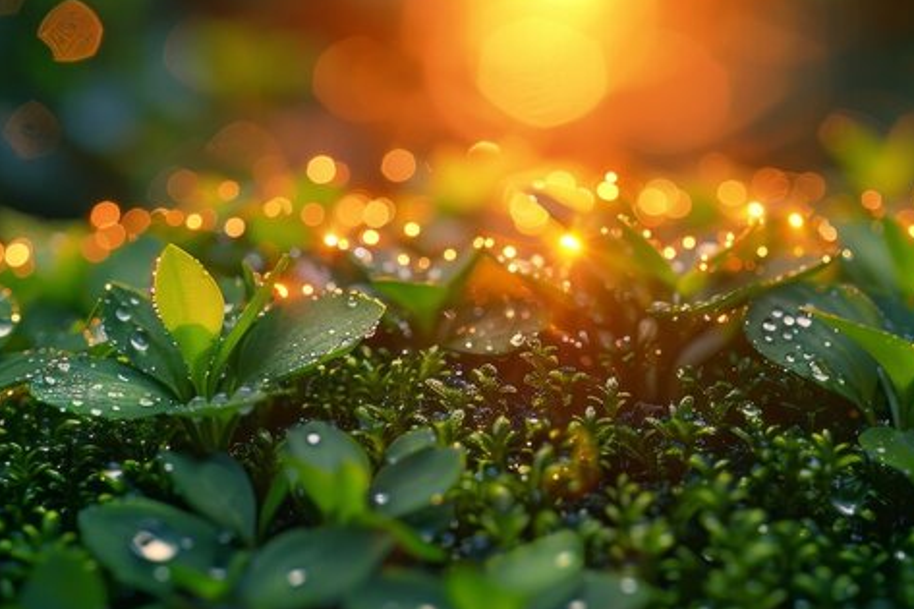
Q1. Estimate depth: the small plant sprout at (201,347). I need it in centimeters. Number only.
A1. 31.2

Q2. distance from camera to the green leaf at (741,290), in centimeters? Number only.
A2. 32.9

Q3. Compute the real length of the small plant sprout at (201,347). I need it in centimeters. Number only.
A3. 5.9

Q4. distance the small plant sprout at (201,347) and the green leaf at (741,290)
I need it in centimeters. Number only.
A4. 9.1

